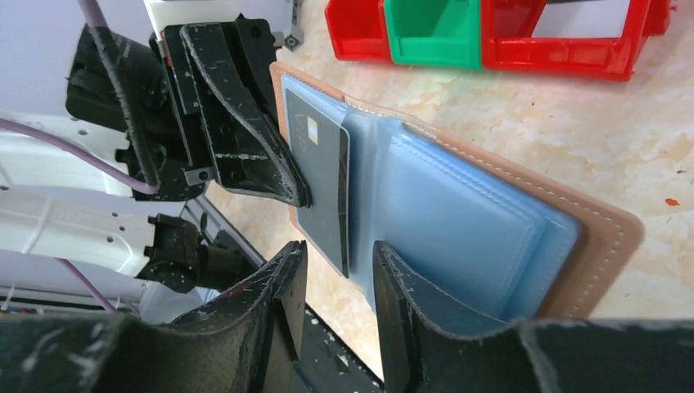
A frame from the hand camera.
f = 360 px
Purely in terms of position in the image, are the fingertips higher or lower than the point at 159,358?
In the image, the fingertips appear higher than the point at 159,358.
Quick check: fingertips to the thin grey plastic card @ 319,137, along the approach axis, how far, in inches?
Measured along the approach axis, the fingertips are short of the thin grey plastic card @ 319,137 by 1.5 in.
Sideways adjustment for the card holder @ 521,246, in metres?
Laterally, the card holder @ 521,246 lies away from the gripper tips by 0.050 m right.
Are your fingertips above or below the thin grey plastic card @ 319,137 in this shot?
The fingertips appear below the thin grey plastic card @ 319,137 in the shot.
